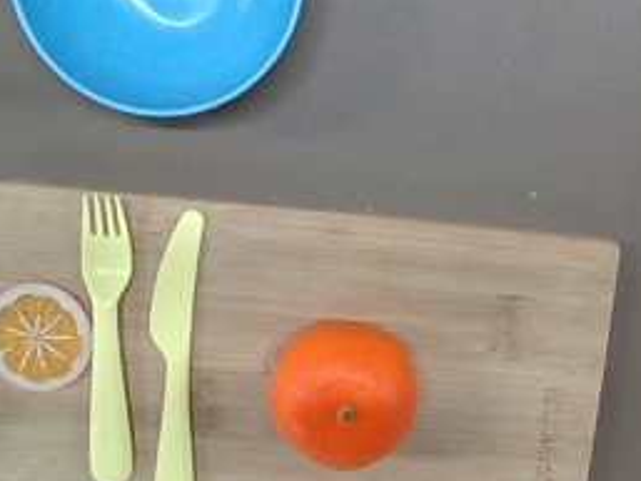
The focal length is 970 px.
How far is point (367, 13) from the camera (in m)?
0.510
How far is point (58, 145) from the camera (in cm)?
50.8
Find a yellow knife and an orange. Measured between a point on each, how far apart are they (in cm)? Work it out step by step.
Yellow knife: at (178, 270), depth ≈ 50.7 cm
Orange: at (345, 392), depth ≈ 47.1 cm
Difference across the image ≈ 10.8 cm
Depth difference = 50.7 - 47.1 = 3.6 cm
Straight-line distance = sqrt(difference across the image^2 + depth difference^2) = sqrt(10.8^2 + 3.6^2) = 11.4 cm
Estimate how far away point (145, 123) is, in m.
0.510
